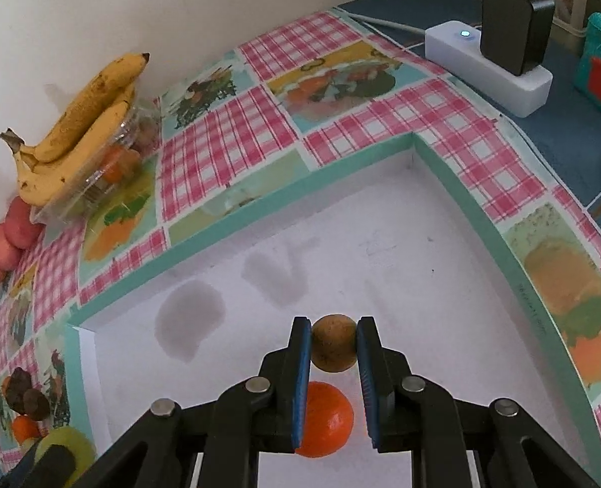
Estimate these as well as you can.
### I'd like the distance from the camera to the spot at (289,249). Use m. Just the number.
0.185

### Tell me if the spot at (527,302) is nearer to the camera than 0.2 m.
Yes.

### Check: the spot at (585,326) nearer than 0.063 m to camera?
No.

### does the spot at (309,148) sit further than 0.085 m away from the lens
Yes.

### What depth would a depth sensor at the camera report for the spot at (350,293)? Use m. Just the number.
0.161

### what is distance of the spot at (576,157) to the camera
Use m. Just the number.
0.146

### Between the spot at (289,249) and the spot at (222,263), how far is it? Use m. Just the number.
0.046

